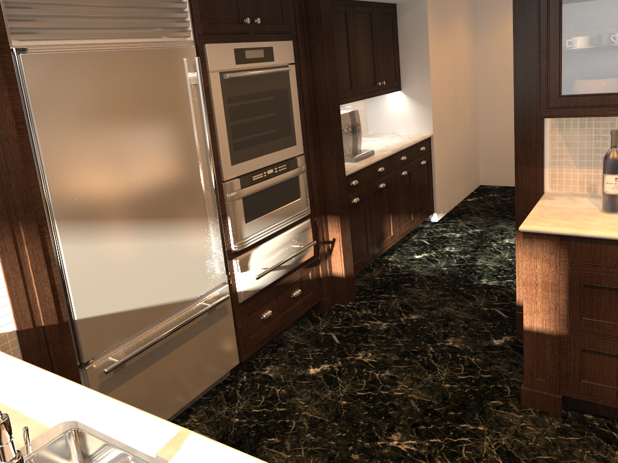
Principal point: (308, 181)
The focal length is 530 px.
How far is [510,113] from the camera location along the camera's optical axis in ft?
20.5

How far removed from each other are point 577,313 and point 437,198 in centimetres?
310

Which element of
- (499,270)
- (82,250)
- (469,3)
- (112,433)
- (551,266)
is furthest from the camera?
(469,3)

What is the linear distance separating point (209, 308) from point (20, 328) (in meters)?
0.93

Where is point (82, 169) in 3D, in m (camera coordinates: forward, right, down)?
(2.12, -0.90, -0.05)

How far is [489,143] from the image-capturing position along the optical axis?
255 inches

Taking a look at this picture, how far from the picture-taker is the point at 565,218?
2389 mm

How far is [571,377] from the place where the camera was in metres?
2.41

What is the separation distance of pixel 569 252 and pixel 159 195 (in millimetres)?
1830

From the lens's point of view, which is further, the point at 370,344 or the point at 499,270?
the point at 499,270

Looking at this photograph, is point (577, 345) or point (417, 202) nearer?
point (577, 345)

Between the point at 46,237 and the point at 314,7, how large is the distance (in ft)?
7.02

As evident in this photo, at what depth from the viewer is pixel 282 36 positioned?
319 cm

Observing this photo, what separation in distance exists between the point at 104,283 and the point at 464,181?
4715 mm

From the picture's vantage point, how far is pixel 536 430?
7.83ft

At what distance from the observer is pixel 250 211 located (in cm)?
296

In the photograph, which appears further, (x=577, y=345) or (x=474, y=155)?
(x=474, y=155)

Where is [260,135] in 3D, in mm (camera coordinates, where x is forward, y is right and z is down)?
(3034, -277, -258)

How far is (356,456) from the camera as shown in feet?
7.66

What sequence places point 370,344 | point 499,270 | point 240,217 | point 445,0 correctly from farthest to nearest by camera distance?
point 445,0 > point 499,270 > point 370,344 > point 240,217

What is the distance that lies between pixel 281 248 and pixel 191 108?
3.50 ft

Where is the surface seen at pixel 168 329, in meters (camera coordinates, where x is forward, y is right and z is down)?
(2.52, -0.67, 0.70)

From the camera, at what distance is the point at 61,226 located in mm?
2049
